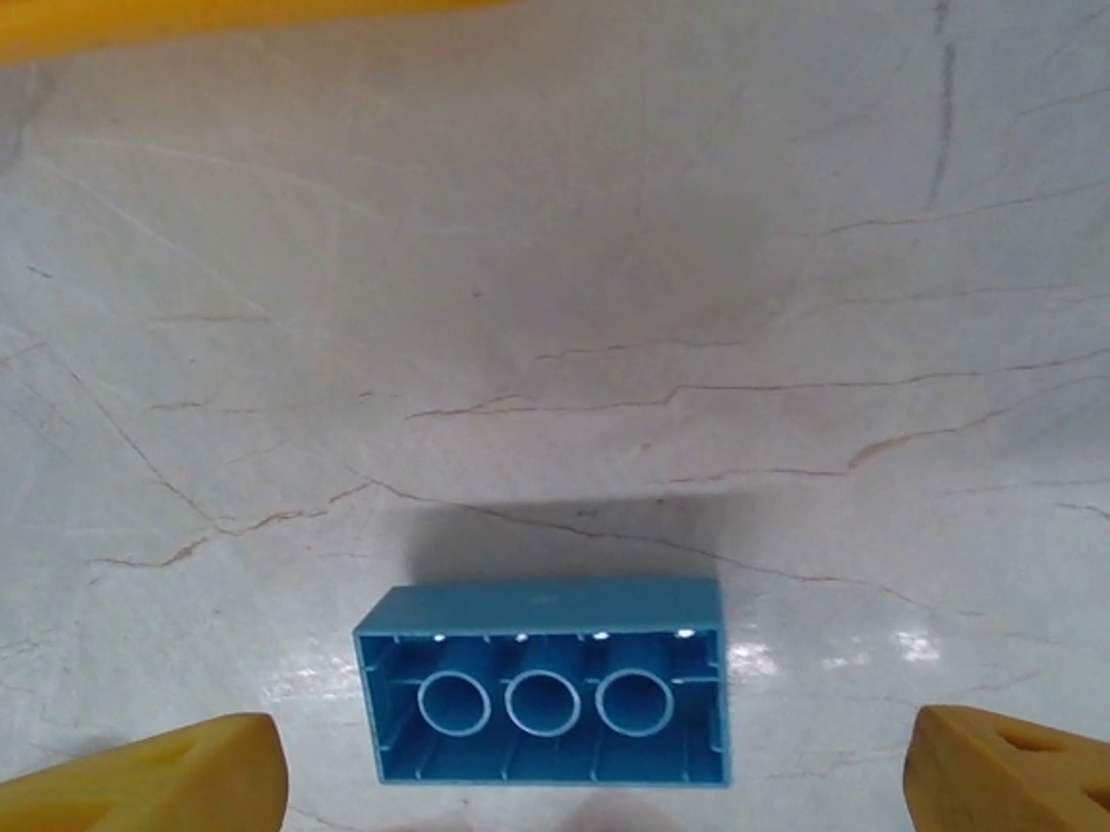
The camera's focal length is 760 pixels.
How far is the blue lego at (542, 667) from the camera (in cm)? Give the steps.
Real span: about 3.6 cm
Edges: (542, 581), (542, 782)
Span in pixels = 782 - 581 = 201 px
Distance from the camera = focal length * real span / span in pixels = 760 * 3.6 / 201 = 13.6 cm
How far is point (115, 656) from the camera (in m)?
0.167
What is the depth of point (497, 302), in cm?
13.7
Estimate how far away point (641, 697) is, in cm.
13.4
